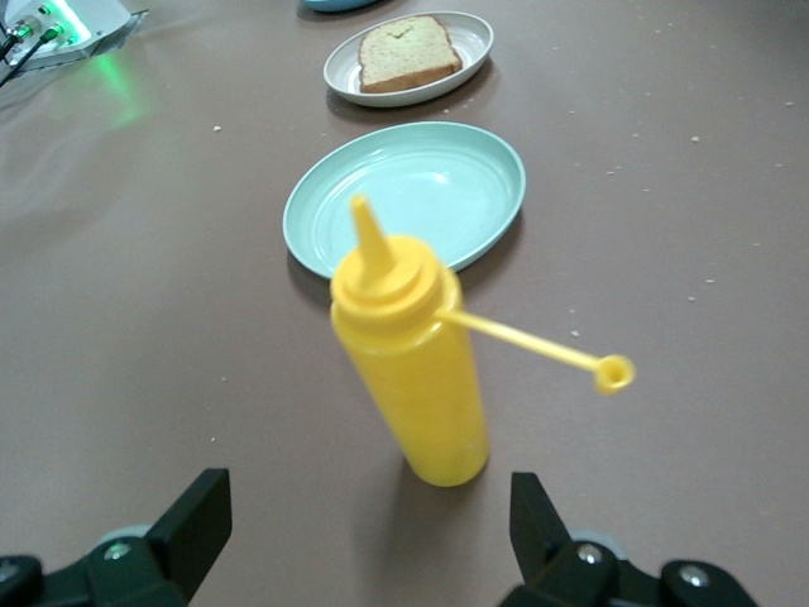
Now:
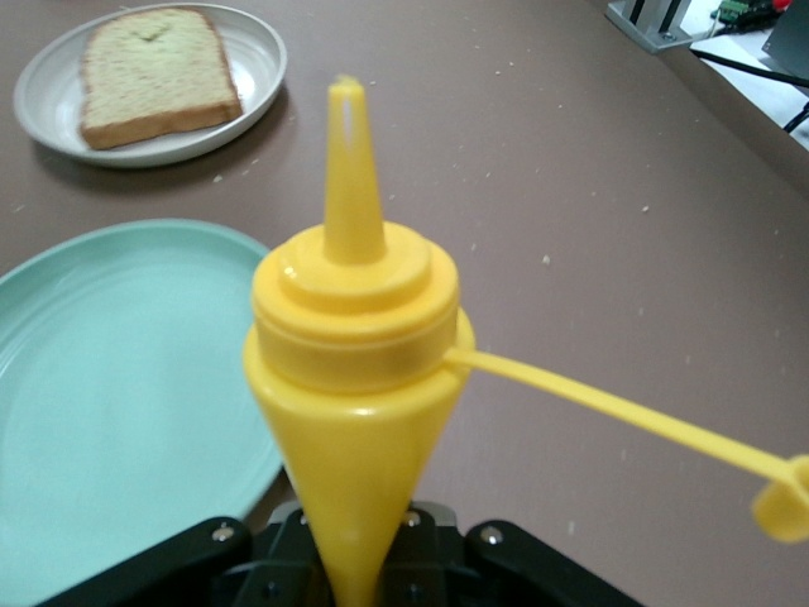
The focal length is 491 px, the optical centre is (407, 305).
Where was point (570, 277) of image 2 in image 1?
[715, 148]
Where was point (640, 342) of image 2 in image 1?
[775, 182]
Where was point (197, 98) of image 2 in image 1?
[433, 63]
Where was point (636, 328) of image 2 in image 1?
[772, 174]
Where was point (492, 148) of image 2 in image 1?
[652, 78]
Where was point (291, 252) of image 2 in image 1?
moved
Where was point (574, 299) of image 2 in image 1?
[718, 160]
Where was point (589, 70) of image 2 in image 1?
[743, 19]
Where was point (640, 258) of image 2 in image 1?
[780, 134]
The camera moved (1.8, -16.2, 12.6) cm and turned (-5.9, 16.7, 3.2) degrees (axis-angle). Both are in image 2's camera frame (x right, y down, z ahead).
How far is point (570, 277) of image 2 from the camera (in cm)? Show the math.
In image 1: (715, 148)
Lens distortion: small
Without the rotation = (715, 148) rotated by (5.9, -16.7, -3.2) degrees = (540, 101)
Parallax in y = 101 − 277 = -176 px
Pixels from centre = 101 − 305 = -204 px
Depth = (focal length × move down − pixels from centre × move ahead) ÷ parallax = (491 × (-16.2) − (-204) × 12.6) ÷ (-176) = (-7954.2 − (-2570.4)) ÷ (-176) = -5383.8 ÷ (-176) = 30.6 cm
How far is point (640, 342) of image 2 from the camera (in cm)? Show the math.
In image 1: (775, 182)
Lens distortion: small
Without the rotation = (775, 182) rotated by (5.9, -16.7, -3.2) degrees = (587, 135)
Parallax in y = 135 − 342 = -207 px
Pixels from centre = 135 − 305 = -170 px
Depth = (focal length × move down − pixels from centre × move ahead) ÷ parallax = (491 × (-16.2) − (-170) × 12.6) ÷ (-207) = (-7954.2 − (-2142)) ÷ (-207) = -5812.2 ÷ (-207) = 28.1 cm
